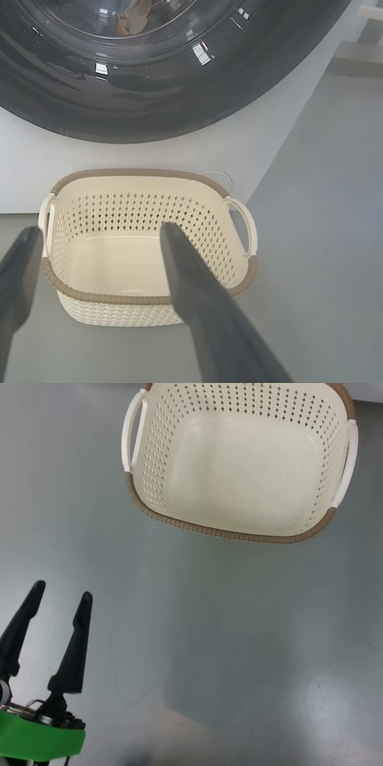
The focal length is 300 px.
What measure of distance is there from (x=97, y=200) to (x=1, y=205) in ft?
0.578

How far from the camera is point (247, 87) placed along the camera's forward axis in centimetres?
37.0

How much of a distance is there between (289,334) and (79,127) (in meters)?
0.431

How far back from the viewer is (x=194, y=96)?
36.5 cm

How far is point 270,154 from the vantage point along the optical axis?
0.542m

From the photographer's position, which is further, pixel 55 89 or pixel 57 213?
pixel 57 213

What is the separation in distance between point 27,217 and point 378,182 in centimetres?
83.3

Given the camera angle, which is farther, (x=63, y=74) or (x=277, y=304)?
(x=277, y=304)

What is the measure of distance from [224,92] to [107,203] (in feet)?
0.864

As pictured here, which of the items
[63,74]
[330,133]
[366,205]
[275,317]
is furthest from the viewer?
[330,133]

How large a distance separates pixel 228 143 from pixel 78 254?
12.10 inches

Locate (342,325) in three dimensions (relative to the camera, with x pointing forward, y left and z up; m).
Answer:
(0.548, -0.227, -0.208)

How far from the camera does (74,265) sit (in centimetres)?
48.1

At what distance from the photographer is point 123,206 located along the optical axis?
51.9 centimetres

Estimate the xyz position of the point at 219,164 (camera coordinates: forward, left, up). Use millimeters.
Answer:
(531, -44, 45)

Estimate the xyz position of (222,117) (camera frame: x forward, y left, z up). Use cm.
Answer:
(39.2, -3.7, 9.1)

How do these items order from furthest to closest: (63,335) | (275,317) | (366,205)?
(366,205), (275,317), (63,335)

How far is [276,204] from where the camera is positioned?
28.12 inches

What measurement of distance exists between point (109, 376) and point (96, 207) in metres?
0.246

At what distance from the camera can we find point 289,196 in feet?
2.451

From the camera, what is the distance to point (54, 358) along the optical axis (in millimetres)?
380

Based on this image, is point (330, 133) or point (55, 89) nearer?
point (55, 89)

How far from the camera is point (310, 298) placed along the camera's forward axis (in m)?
0.564
